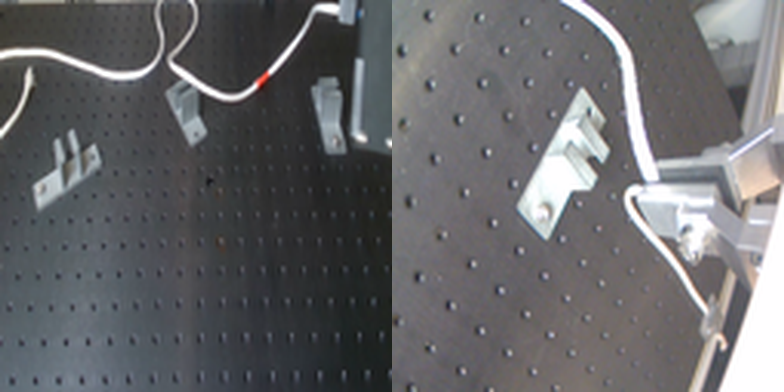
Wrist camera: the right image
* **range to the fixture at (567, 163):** 21.3 centimetres
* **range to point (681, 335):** 33.5 centimetres
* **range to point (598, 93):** 26.0 centimetres
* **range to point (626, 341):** 28.2 centimetres
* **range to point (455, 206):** 19.1 centimetres
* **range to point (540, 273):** 23.2 centimetres
